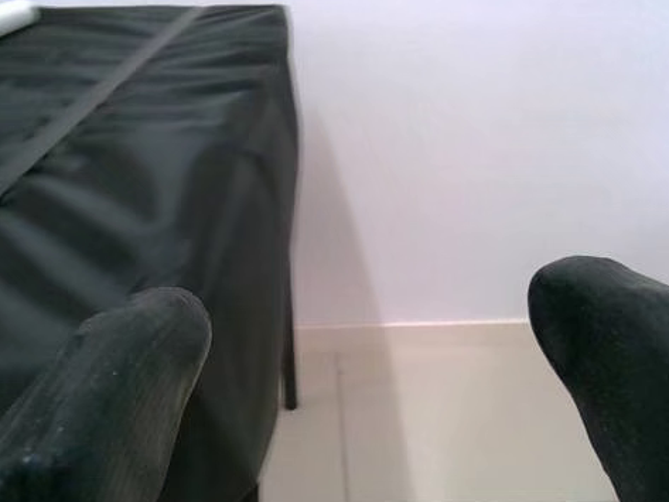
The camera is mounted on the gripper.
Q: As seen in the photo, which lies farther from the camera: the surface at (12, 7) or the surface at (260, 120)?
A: the surface at (12, 7)
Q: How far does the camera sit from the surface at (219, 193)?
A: 266 mm
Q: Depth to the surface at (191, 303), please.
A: 98 mm
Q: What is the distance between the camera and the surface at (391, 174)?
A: 811 mm
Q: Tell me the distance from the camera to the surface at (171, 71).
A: 421 mm
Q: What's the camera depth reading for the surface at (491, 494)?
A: 869 mm
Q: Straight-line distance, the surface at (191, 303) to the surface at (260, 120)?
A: 268 mm
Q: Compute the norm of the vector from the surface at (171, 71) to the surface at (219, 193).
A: 200 mm
